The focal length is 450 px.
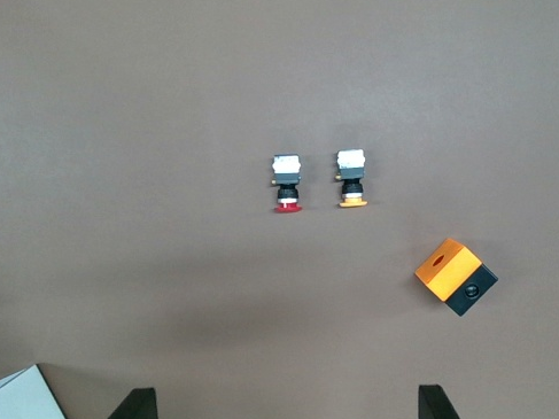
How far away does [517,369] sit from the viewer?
2.089 ft

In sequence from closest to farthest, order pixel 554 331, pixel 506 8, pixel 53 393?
pixel 506 8, pixel 554 331, pixel 53 393

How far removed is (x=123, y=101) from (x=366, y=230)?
38.6 centimetres

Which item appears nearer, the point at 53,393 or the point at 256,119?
the point at 256,119

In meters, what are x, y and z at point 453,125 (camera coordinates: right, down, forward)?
(0.244, -0.117, 0.609)

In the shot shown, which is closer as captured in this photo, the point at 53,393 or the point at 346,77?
the point at 346,77

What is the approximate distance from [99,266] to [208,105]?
28.6 centimetres

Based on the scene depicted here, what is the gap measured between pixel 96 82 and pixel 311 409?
22.48 inches

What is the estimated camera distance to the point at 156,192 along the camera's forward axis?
0.654 m

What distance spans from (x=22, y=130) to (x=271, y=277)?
1.337ft

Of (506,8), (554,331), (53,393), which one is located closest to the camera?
(506,8)

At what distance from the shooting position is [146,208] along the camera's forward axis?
0.657 metres

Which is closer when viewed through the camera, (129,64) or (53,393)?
(129,64)

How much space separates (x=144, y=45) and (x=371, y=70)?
12.31 inches

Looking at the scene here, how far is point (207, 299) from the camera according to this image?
2.178ft

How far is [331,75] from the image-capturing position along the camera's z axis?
61.6 cm

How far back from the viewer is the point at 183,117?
64.0cm

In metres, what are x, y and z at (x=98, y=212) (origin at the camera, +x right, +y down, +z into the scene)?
(-0.260, 0.006, 0.664)

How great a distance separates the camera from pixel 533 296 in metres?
0.623

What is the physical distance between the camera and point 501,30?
0.591 metres

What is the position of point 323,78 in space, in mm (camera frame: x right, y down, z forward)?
(61, -180, 617)

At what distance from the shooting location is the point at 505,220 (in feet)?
2.020

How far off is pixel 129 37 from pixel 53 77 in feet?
0.395
